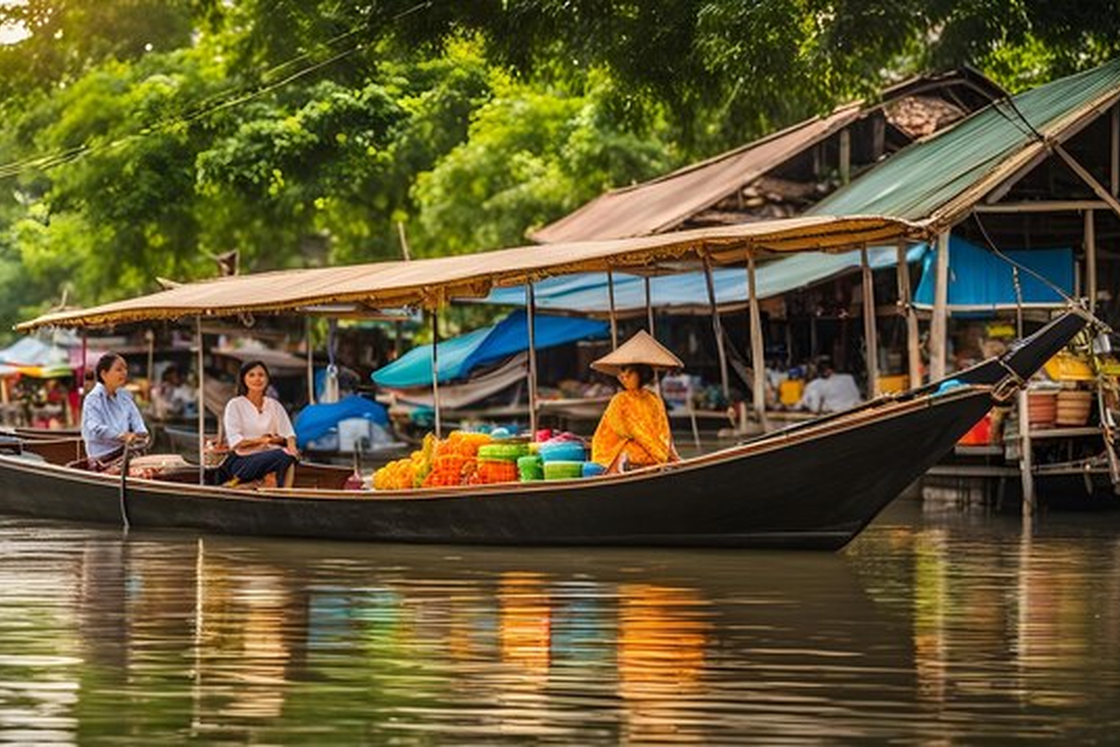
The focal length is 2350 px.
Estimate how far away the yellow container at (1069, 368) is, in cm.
1714.1
